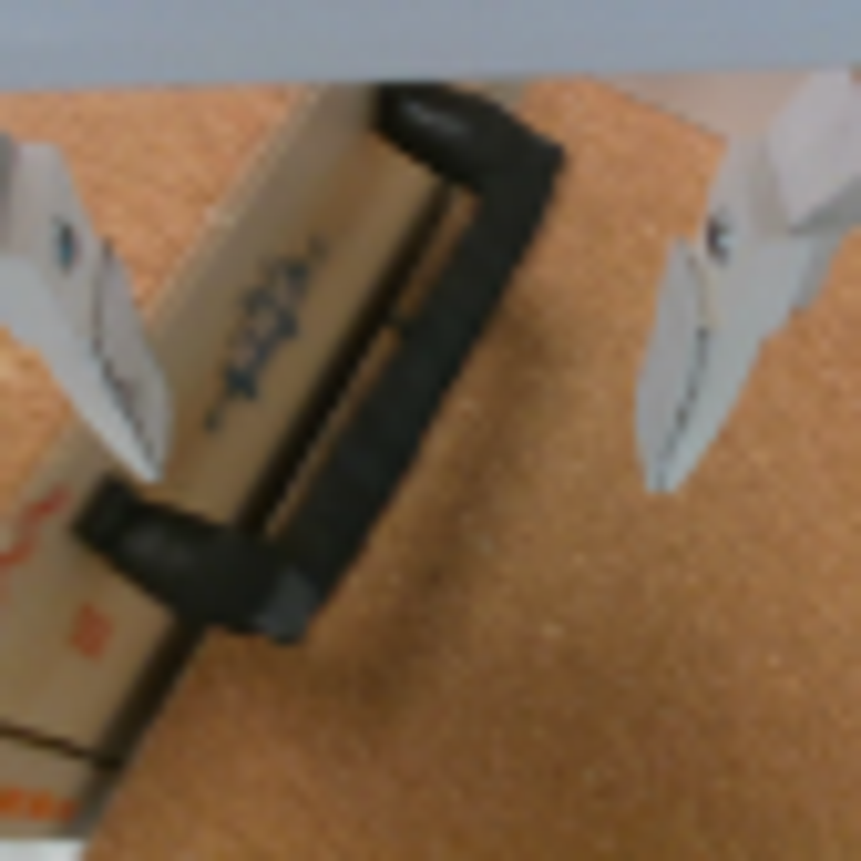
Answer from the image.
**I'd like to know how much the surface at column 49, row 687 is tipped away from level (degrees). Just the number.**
90

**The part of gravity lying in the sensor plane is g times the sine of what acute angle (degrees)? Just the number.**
20

